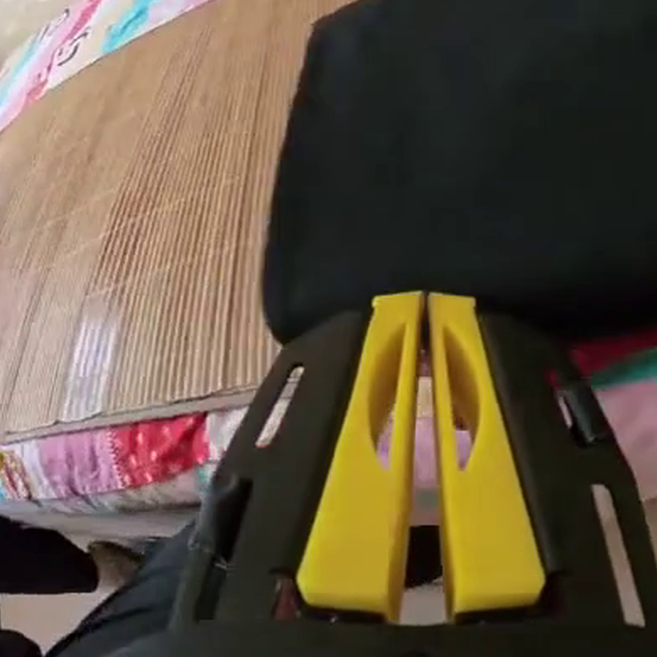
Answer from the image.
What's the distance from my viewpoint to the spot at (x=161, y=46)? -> 74.0 centimeters
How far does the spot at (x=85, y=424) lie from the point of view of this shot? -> 39.9 centimeters
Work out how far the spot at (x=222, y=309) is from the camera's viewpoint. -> 37.4 centimeters
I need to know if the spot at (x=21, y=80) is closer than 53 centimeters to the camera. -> no
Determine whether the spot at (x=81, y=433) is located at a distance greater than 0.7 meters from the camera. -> no
